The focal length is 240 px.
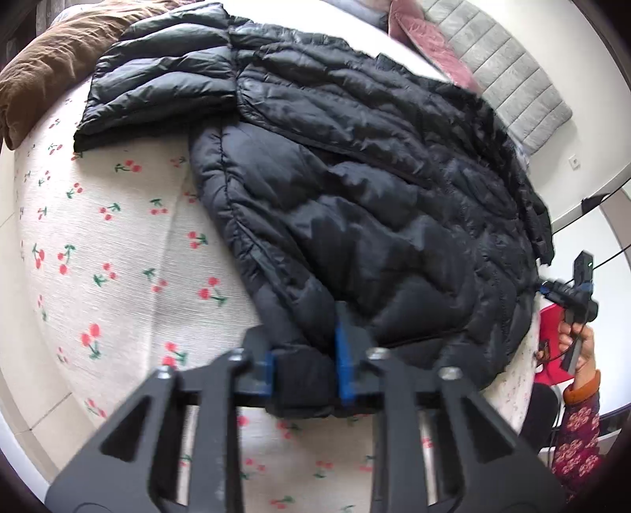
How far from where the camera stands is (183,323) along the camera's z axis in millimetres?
108

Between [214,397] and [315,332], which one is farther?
[315,332]

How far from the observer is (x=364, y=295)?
120 millimetres

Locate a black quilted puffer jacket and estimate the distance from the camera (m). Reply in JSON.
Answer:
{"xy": [355, 190], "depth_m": 0.142}

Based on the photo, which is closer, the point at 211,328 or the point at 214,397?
the point at 214,397

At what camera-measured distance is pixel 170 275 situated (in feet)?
0.375

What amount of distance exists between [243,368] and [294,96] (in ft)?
0.620

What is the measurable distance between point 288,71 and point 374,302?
0.212 m

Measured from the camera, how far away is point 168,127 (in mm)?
148

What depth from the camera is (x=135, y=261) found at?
0.351ft

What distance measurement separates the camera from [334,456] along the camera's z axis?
3.99 inches

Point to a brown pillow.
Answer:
(43, 67)

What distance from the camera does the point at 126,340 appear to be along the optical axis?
0.296 ft

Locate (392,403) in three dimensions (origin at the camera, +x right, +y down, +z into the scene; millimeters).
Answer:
(23, 41, 54)

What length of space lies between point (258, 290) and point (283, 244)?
0.94 inches

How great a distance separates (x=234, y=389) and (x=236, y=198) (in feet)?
0.282

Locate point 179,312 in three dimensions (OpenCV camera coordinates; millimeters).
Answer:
(-66, 31, 109)

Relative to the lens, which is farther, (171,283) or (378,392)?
(171,283)

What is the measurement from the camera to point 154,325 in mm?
100
